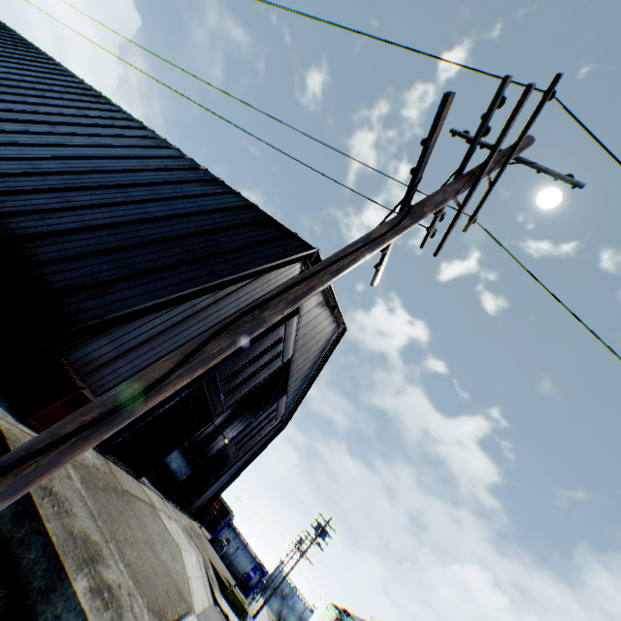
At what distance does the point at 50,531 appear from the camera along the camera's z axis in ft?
16.0

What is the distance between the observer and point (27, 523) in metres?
4.86

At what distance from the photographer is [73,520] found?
582 cm

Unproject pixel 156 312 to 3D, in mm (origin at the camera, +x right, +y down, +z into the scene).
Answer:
(-4725, 75, 9539)

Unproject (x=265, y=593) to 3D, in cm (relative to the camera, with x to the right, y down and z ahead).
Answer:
(-989, 6200, 6806)

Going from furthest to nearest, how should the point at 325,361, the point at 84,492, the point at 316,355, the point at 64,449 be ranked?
the point at 325,361 > the point at 316,355 > the point at 84,492 > the point at 64,449

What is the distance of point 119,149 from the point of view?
52.5 ft

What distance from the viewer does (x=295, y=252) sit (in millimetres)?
13297

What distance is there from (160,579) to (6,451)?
221 inches

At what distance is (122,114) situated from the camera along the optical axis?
20.2m

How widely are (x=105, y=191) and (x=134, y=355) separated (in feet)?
23.9

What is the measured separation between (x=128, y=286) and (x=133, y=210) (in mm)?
4761

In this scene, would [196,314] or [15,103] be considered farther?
[15,103]

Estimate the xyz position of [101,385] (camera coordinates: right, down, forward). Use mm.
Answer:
(-6650, 2392, 9875)

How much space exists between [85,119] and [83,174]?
24.5 ft

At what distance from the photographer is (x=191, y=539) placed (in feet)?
60.1

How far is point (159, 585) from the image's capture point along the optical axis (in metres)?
7.86

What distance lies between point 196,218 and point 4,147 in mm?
8570

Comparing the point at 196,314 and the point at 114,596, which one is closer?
the point at 114,596

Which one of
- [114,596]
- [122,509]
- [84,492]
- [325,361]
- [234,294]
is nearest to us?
[114,596]

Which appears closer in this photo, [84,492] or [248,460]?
[84,492]

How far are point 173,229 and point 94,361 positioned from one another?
5562 millimetres

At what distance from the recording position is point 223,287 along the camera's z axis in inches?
439
